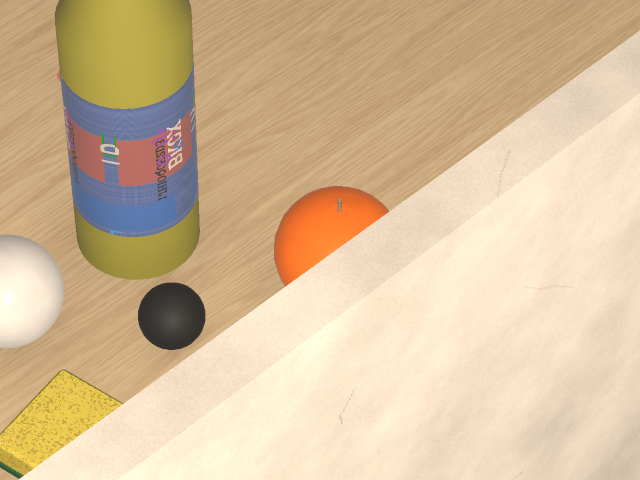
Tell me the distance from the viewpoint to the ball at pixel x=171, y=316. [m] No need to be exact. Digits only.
1.3

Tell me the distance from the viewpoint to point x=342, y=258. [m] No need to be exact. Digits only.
0.7

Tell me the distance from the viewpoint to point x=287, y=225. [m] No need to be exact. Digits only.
1.3

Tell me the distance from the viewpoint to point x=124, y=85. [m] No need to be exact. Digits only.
1.2

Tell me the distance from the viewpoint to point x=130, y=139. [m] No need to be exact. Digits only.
1.3

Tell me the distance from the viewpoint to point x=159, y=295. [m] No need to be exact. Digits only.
1.3

